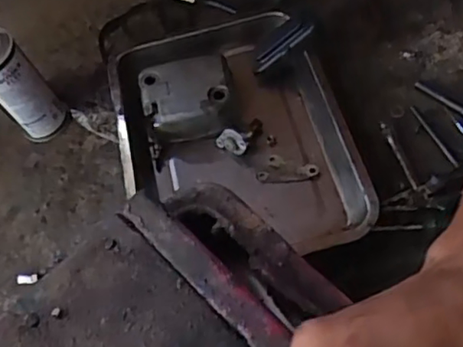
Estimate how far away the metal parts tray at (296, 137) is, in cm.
70.5
